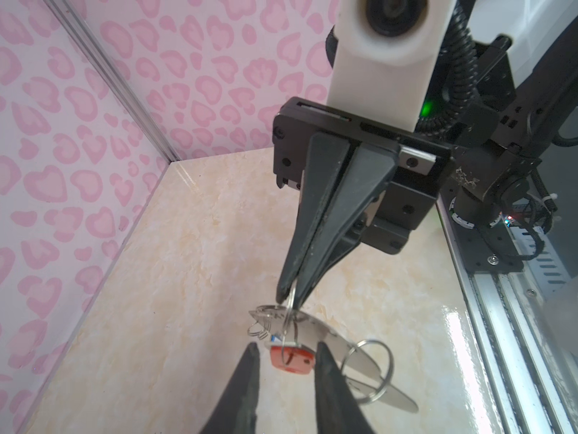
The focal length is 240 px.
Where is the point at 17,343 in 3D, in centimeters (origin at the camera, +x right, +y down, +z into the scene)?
(-48.9, 21.2, 42.5)

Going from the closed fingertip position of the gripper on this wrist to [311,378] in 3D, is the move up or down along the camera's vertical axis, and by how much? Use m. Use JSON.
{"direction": "down", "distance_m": 0.163}

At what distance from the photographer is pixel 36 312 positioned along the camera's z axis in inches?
17.87

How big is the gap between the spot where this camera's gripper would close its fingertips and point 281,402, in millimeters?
309

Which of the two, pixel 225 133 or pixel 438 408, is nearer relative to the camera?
pixel 438 408

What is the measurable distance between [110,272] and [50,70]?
0.42 meters

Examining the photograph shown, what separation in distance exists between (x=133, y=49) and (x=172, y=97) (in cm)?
12.4

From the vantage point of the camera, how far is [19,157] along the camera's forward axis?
1.451ft

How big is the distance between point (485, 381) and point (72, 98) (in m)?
0.88

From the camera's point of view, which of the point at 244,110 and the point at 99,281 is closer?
the point at 99,281

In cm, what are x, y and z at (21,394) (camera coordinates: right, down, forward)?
(-48.3, 29.9, 42.6)

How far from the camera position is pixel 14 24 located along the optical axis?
44.5 centimetres

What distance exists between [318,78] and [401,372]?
592 millimetres

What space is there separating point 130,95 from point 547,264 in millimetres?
933

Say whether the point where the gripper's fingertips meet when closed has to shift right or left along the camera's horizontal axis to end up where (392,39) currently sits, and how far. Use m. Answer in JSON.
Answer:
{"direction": "right", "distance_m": 0.042}

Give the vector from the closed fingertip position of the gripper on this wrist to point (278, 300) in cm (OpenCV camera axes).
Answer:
(-0.2, -1.7, 1.1)

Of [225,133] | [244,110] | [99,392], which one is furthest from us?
[225,133]

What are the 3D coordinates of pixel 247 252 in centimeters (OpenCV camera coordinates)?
(-8.6, 6.9, 49.7)

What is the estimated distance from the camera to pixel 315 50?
56.2cm

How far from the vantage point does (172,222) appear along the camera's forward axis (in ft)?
1.99

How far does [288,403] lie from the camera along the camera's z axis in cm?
33.5

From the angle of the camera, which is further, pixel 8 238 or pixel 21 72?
pixel 21 72

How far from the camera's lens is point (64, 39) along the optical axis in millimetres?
526

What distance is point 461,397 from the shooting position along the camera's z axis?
0.30 metres

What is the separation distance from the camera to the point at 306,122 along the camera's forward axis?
134 millimetres

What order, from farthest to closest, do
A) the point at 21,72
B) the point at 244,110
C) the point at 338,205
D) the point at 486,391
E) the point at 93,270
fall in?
the point at 244,110 → the point at 93,270 → the point at 21,72 → the point at 486,391 → the point at 338,205

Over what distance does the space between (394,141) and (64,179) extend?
663 mm
